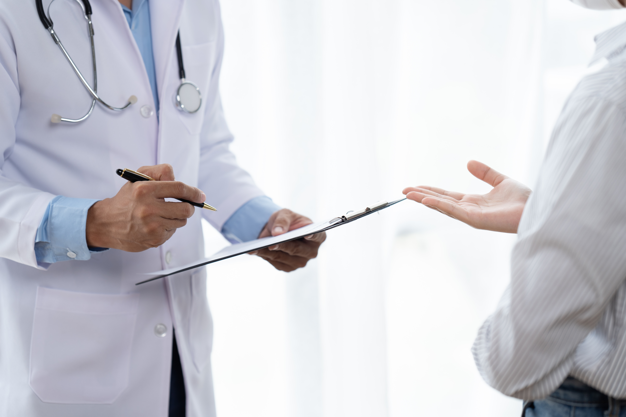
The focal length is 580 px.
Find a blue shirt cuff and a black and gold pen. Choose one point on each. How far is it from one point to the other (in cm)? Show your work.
Blue shirt cuff: at (64, 231), depth: about 65.4 cm
Black and gold pen: at (142, 177), depth: about 64.7 cm
Difference in the image plane: about 11.0 cm
Depth difference = 65.4 - 64.7 = 0.7 cm
Distance = sqrt(difference in the image plane^2 + depth difference^2) = sqrt(11.0^2 + 0.7^2) = 11.0 cm
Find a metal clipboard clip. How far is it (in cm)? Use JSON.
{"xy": [358, 212], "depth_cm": 70.0}
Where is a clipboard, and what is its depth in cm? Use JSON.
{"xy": [276, 240], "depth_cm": 68.4}
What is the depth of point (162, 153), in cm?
78.3
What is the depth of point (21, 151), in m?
0.700
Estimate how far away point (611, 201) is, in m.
0.512
